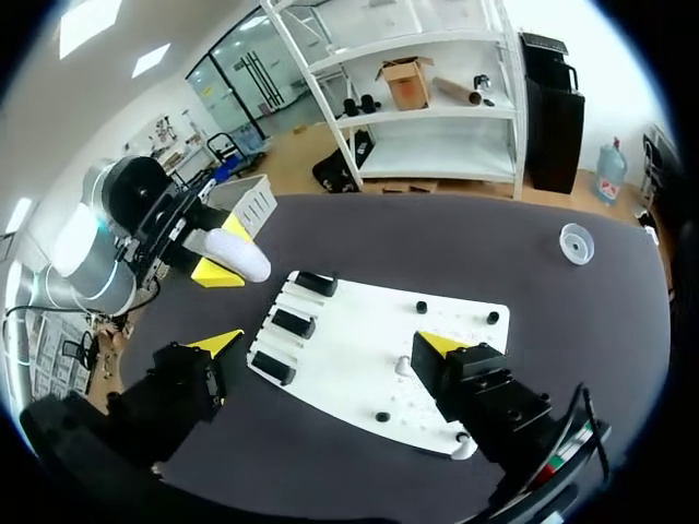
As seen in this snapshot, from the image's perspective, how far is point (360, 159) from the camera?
64.82 inches

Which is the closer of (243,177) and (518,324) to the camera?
(518,324)

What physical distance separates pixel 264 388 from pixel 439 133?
1.898m

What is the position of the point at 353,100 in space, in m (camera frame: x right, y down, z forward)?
(0.104, -0.922, 1.160)

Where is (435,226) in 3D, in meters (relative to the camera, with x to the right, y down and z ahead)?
(0.140, -0.040, 0.305)

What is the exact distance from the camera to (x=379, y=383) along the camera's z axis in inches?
8.08

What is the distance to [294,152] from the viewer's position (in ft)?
9.018

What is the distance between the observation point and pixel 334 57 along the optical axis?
883 millimetres

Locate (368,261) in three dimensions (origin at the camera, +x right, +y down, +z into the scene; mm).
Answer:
(45, 9, 315)

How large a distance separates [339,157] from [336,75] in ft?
4.984

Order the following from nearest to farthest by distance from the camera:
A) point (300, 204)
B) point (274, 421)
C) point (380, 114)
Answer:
1. point (274, 421)
2. point (300, 204)
3. point (380, 114)

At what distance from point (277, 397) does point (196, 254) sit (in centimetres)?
19.3

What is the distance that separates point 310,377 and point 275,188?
7.500 ft

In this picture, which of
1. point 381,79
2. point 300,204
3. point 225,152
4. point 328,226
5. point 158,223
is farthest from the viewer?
point 225,152

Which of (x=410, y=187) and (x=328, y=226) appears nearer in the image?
(x=328, y=226)

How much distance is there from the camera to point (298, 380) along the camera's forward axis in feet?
0.782

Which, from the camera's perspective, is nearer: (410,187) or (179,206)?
(179,206)

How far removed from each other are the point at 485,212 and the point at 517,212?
5.4 centimetres

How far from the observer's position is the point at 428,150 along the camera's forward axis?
144.9 cm

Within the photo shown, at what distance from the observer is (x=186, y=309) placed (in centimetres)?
41.6

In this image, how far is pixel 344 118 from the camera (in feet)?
4.130

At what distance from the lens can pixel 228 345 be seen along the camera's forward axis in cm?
8.5

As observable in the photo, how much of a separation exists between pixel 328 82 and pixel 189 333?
10.324 ft
